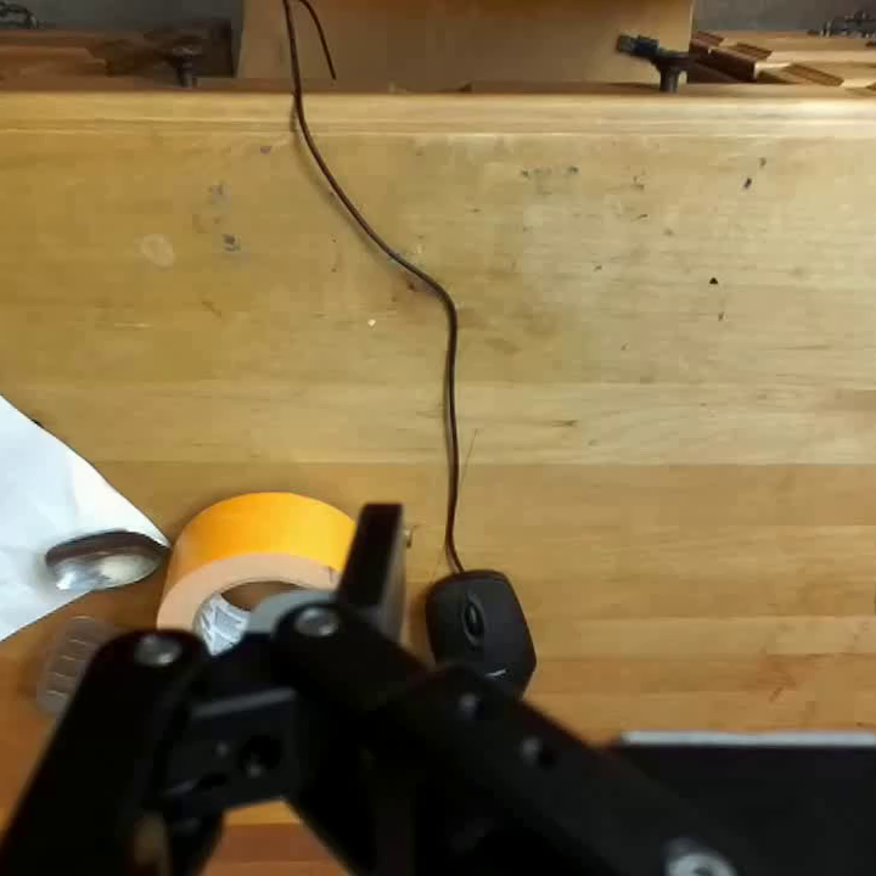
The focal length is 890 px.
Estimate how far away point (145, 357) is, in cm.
46.7
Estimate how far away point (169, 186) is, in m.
0.427
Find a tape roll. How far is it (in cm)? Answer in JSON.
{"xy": [262, 545], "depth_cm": 45.5}
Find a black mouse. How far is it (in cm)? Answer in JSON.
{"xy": [478, 628], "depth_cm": 52.7}
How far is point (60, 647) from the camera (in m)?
0.527
